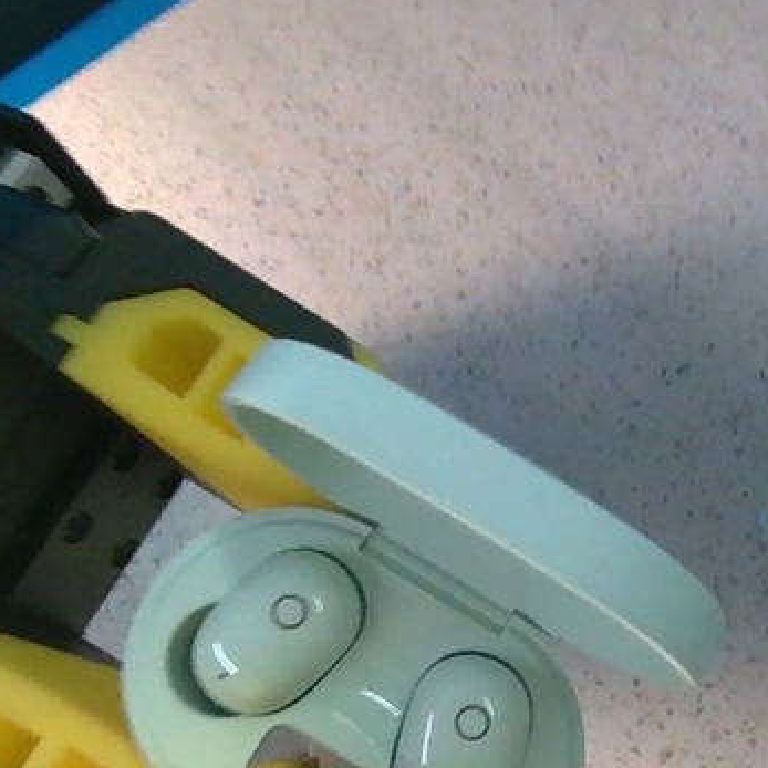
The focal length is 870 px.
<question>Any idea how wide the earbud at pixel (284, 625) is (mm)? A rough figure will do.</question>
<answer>roughly 15 mm</answer>
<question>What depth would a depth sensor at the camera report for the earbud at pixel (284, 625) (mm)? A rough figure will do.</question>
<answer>roughly 99 mm</answer>
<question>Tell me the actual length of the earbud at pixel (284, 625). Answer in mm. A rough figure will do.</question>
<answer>roughly 21 mm</answer>
